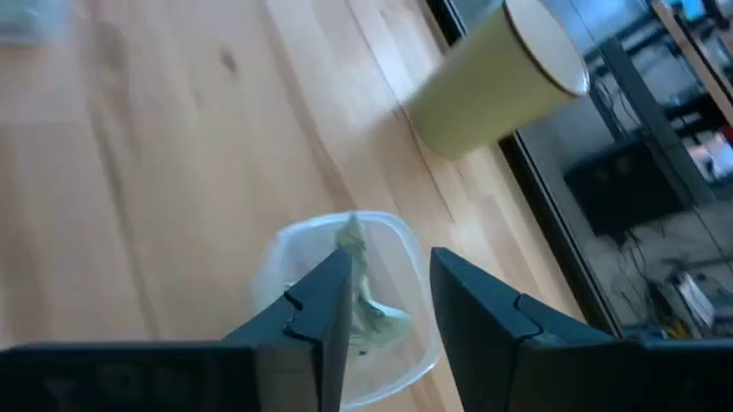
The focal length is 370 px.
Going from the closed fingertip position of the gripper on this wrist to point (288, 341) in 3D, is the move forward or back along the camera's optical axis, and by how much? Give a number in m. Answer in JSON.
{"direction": "back", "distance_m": 0.053}

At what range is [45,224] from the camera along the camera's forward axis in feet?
0.530

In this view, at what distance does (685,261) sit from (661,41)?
1.739 m

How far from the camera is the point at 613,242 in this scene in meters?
2.568

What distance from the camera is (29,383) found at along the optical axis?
0.034 m

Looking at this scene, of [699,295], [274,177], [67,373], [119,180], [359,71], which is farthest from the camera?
[699,295]

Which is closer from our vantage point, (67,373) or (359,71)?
(67,373)

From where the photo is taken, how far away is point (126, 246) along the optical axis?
17.6 centimetres

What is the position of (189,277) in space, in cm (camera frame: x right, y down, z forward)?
(-8.8, 3.7, 18.6)

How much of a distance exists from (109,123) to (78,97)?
1.8cm

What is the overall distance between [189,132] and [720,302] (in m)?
3.794

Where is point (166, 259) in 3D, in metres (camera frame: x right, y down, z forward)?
(-0.098, 0.028, 0.183)

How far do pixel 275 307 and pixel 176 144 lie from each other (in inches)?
6.84

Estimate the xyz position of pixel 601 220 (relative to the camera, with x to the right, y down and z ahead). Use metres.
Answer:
(1.558, 0.110, 2.429)

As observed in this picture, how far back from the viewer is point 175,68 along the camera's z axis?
22.7 cm

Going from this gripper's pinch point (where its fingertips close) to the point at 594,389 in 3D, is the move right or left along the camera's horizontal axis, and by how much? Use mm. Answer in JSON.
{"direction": "right", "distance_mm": 18}

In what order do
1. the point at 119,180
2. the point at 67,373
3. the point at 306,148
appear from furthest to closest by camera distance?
the point at 306,148, the point at 119,180, the point at 67,373

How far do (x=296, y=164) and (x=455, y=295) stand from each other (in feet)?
0.597

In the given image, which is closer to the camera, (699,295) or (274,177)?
(274,177)

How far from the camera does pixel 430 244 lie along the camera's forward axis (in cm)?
29.1

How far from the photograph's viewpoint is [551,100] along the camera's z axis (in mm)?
265

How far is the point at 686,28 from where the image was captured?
7.732ft

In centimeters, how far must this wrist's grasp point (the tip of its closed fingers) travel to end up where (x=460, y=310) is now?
2.8

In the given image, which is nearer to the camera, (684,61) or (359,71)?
(359,71)

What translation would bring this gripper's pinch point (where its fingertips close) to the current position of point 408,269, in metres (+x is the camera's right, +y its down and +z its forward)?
(0.013, 0.017, 0.091)

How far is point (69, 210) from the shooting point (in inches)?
6.63

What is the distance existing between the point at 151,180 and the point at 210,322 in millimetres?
80
